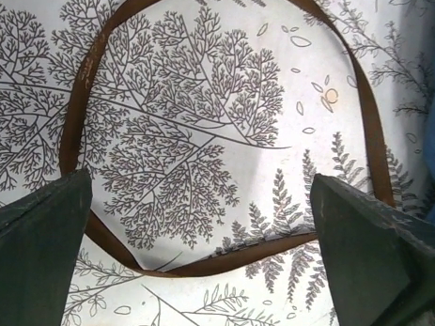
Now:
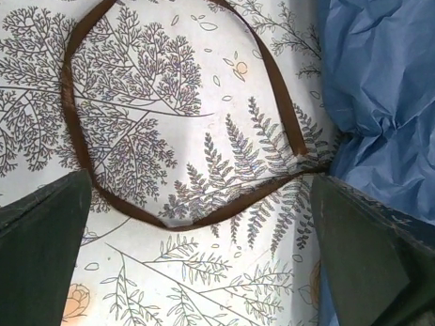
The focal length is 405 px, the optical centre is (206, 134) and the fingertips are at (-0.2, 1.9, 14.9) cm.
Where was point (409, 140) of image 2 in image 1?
out of view
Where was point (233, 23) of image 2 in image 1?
[329, 40]
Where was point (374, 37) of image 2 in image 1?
out of view
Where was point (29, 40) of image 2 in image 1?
[88, 35]
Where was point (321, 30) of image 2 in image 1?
out of view
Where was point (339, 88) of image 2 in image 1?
out of view
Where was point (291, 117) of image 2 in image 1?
[380, 161]
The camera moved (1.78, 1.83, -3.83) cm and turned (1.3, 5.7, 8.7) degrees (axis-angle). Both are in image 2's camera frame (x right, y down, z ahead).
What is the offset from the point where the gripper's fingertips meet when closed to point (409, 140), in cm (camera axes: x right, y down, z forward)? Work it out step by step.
Same point in image 1: out of view, so can't triangulate
Estimated depth ≈ 23.9 cm
Right of the camera = (x - centre x) * depth / focal length = (409 - 206) * 23.9 / 405 = 12.0 cm
Down from the camera = (y - centre y) * depth / focal length = (140 - 134) * 23.9 / 405 = 0.4 cm
Offset = (right, down, depth) - fingertips = (12.0, 0.4, 23.9) - (-0.2, 1.9, 14.9) = (12.2, -1.5, 9.0) cm
Between the fingers? no
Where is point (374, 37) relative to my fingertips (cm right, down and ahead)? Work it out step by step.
Same point in image 1: out of view, so can't triangulate
Estimated depth ≈ 22.9 cm
Right of the camera = (x - centre x) * depth / focal length = (374 - 206) * 22.9 / 405 = 9.5 cm
Down from the camera = (y - centre y) * depth / focal length = (37 - 134) * 22.9 / 405 = -5.5 cm
Offset = (right, down, depth) - fingertips = (9.5, -5.5, 22.9) - (-0.2, 1.9, 14.9) = (9.7, -7.4, 8.0) cm
Between the fingers? no
